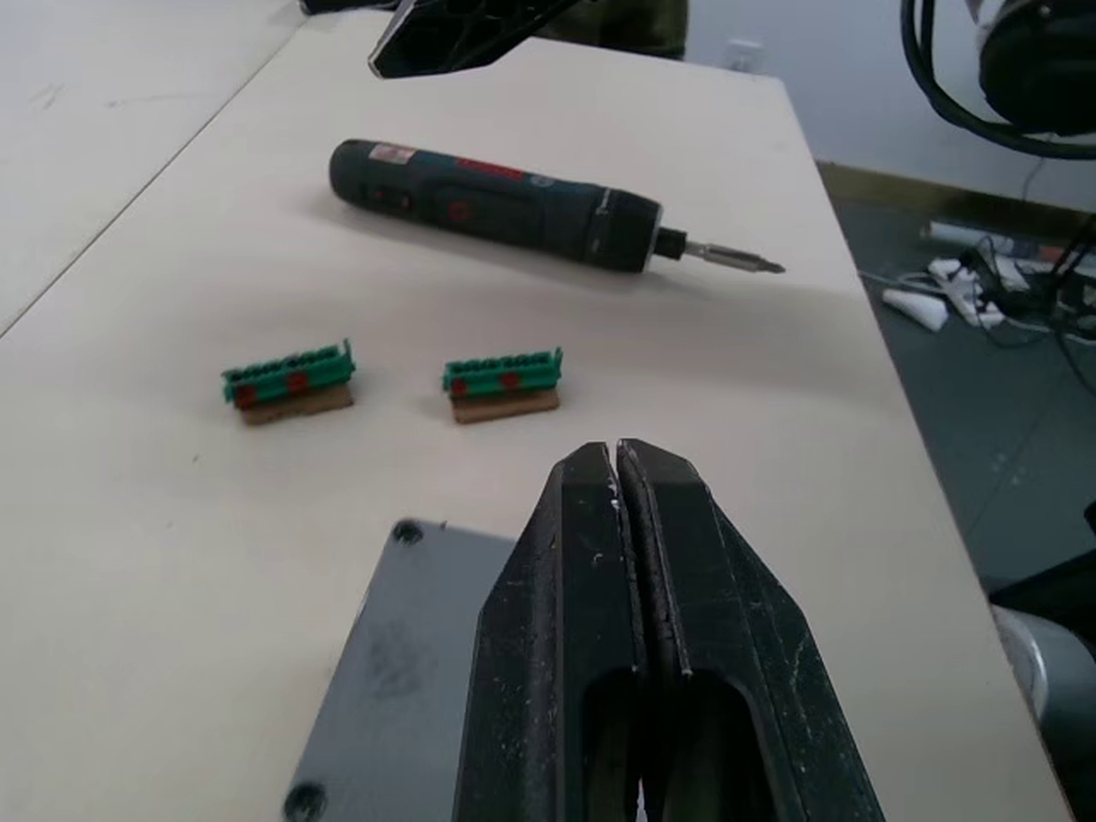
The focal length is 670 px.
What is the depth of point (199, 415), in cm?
24.2
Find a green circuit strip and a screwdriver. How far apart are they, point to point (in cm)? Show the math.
Green circuit strip: pixel (523, 372), depth ≈ 25.5 cm
Screwdriver: pixel (591, 223), depth ≈ 30.6 cm
Difference in the image plane ≈ 7.7 cm
Depth difference = 30.6 - 25.5 = 5.1 cm
Total distance = √(difference in the image plane² + depth difference²) = √(7.7² + 5.1²) = 9.2 cm
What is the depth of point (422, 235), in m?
0.33
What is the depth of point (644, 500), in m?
0.07
